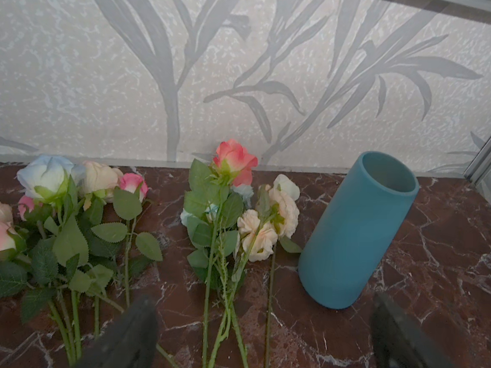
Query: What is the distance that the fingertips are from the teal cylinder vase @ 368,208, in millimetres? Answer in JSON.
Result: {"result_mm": 259}
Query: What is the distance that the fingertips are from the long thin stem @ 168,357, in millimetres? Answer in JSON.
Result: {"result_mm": 318}
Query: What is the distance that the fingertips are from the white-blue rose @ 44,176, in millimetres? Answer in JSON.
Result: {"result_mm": 421}
